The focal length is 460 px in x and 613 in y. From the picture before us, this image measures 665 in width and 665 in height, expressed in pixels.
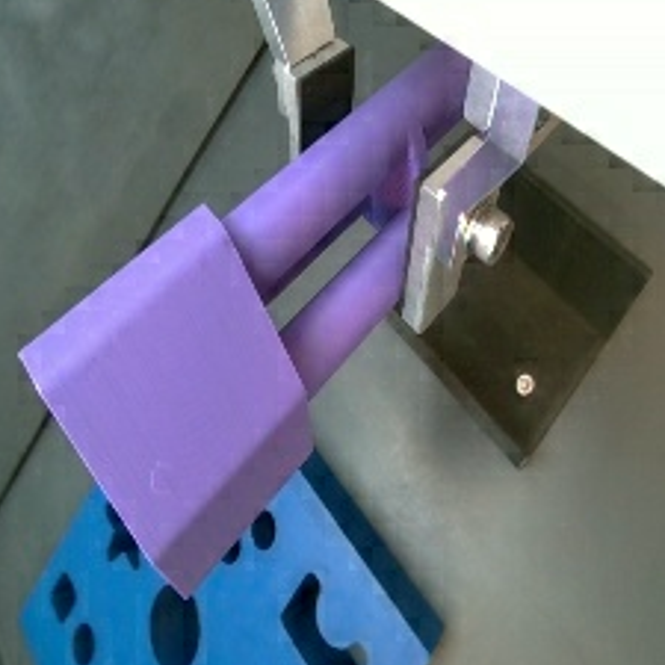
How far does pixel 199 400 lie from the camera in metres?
0.099

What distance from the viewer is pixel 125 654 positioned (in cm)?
31.6

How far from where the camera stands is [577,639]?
258 mm

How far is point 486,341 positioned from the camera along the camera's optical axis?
0.969 ft

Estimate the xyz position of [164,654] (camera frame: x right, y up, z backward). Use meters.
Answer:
(-0.115, -0.165, -0.313)

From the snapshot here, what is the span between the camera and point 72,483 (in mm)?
426

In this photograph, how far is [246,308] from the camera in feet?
0.343

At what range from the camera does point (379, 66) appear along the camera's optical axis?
36.3cm

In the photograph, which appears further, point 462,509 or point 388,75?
point 388,75

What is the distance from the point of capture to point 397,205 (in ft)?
0.501

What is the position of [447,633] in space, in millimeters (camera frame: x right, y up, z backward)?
(72, -142, -285)

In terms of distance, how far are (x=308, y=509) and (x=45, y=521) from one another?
0.299m

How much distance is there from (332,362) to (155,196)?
340 mm

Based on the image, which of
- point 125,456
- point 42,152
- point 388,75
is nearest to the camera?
point 125,456

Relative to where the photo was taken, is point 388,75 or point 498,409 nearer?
point 498,409

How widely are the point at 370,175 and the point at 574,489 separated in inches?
8.53

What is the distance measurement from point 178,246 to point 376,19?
0.330m

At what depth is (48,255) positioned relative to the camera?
1.334ft

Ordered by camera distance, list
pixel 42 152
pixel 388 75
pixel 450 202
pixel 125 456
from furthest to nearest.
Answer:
pixel 42 152
pixel 388 75
pixel 450 202
pixel 125 456

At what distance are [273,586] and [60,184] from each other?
12.13 inches

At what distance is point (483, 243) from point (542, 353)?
0.190 metres

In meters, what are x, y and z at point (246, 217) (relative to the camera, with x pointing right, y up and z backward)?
(-0.022, 0.022, -0.118)

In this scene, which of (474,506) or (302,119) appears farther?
(474,506)
